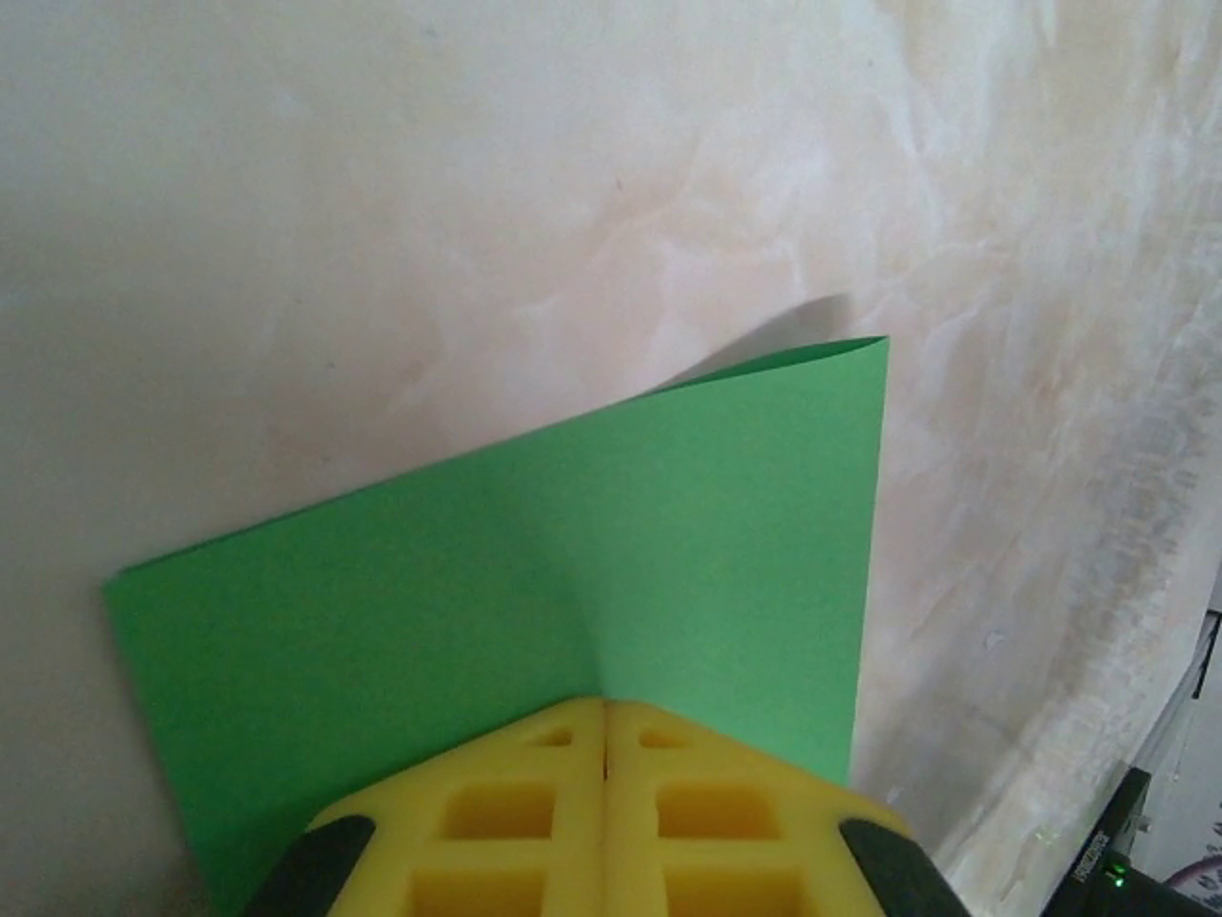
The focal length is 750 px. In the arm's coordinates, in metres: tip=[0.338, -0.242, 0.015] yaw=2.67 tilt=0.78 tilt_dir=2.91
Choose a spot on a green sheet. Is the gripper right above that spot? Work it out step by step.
Green sheet: at (659, 549)
Where the gripper would land: (596, 733)
Gap right in the picture ≈ 0.009 m
Gap up in the picture ≈ 0.024 m
Picture right, in the arm's axes = (cos(yaw), sin(yaw)) = (cos(2.67), sin(2.67)) = (-0.891, 0.454)
Picture up, in the arm's axes = (-sin(yaw), cos(yaw)) = (-0.454, -0.891)
Move = gap right × picture right + gap up × picture up = 0.009 × (-0.891, 0.454) + 0.024 × (-0.454, -0.891) = (-0.019, -0.017) m
Target = tip + move = (0.338, -0.242) + (-0.019, -0.017) = (0.319, -0.259) m
Distance to move = √((-0.019)² + (-0.017)²) = 0.025 m
Lined up (within 0.02 m)? 0.025 ≥ 0.02, so no
